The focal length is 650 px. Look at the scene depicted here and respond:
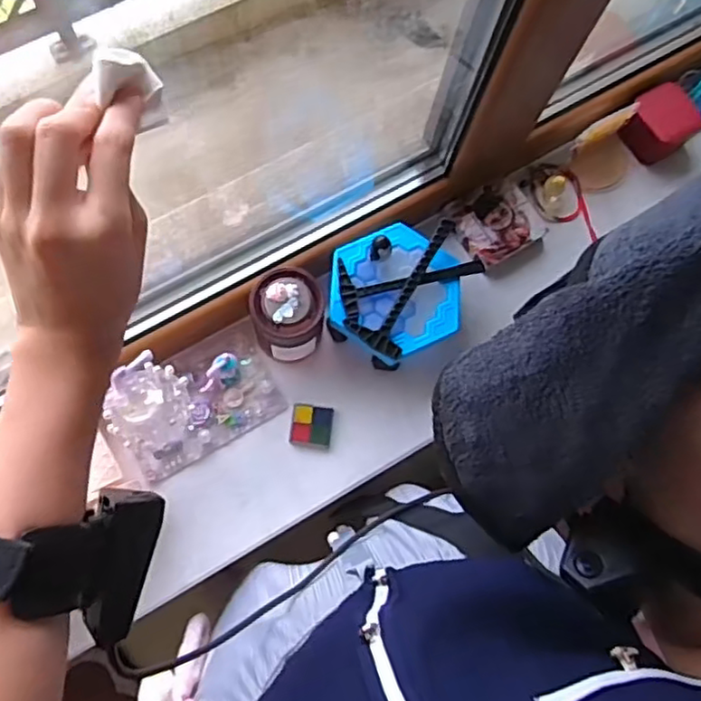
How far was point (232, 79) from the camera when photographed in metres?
1.463

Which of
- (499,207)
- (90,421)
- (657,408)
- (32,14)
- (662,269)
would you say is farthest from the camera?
(32,14)

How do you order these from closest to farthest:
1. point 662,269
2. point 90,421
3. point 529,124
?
point 662,269, point 90,421, point 529,124

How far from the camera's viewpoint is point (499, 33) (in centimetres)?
46.6

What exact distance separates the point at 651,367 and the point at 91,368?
22.8 centimetres

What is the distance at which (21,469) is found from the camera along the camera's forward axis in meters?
0.272

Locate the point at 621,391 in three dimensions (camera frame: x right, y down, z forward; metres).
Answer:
(0.091, 0.013, 0.223)

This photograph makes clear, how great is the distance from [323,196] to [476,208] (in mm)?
163

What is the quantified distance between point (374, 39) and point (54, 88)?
0.753 metres

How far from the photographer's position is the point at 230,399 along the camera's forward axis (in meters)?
0.627

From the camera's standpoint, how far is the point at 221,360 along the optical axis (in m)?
0.595

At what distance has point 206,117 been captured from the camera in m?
1.389

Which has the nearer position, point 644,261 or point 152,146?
point 644,261

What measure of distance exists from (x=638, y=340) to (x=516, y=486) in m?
0.096

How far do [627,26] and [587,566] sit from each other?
0.652 meters

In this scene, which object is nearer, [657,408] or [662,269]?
[662,269]

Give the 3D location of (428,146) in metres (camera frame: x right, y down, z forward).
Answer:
(0.079, -0.208, 0.656)

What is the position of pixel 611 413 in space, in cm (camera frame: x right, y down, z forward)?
(9.0, 2.2, 23.0)

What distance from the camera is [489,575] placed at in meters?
0.386

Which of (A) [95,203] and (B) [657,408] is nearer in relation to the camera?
(B) [657,408]

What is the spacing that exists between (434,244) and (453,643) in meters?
0.378

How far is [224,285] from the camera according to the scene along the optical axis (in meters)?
0.607

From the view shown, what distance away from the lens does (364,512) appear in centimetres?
63.1
